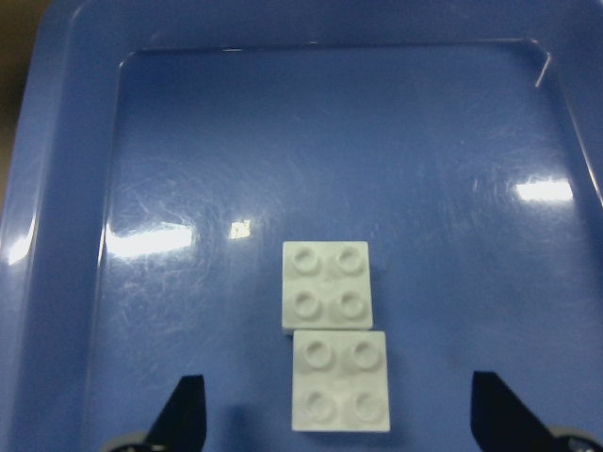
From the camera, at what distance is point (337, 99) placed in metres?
0.210

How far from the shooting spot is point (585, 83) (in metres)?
0.207

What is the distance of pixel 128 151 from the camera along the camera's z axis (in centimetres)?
19.6

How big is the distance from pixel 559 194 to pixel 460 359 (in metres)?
0.089

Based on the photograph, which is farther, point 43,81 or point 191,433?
point 43,81

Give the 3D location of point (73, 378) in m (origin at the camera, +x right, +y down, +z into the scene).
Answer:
(-0.084, 0.056, 0.156)

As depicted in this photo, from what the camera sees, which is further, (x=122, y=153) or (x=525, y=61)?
(x=525, y=61)

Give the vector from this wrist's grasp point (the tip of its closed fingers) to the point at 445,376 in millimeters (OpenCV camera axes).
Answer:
(42, -2, 6)

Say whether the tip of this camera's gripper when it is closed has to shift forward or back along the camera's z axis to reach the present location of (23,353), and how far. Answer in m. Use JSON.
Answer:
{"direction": "back", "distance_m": 0.023}

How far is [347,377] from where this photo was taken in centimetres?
14.6

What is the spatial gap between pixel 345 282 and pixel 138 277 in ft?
0.274

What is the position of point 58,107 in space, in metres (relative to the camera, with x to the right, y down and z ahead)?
(-0.096, -0.045, 0.169)

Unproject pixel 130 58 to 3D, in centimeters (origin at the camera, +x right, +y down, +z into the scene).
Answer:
(-8.7, -8.1, 21.5)

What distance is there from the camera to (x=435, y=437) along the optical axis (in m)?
0.158

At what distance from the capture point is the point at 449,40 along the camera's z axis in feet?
0.739

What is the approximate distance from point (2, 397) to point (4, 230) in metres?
0.054

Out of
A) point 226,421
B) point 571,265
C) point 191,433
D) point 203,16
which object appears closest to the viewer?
point 191,433

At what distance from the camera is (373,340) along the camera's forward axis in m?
0.150

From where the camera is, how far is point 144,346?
16.6 cm

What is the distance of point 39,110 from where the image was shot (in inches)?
6.52

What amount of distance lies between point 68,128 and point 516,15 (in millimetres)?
215

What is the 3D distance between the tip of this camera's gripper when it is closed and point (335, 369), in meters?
0.017

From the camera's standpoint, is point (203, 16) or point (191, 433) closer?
point (191, 433)

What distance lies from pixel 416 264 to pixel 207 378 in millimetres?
94

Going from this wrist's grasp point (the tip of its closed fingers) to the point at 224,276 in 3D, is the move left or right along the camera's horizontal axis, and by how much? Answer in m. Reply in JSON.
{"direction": "left", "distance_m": 0.044}

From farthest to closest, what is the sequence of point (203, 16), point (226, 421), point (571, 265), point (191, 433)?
point (203, 16) > point (571, 265) > point (226, 421) > point (191, 433)

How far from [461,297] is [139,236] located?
5.30 inches
